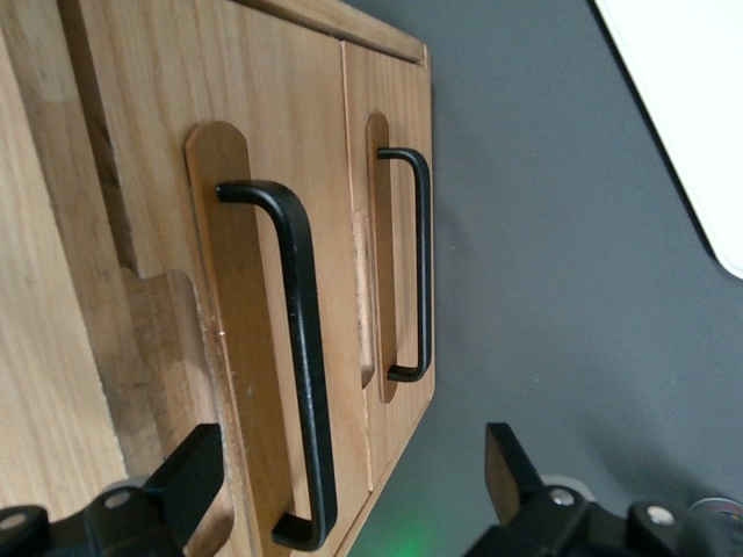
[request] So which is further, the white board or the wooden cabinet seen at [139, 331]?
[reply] The white board.
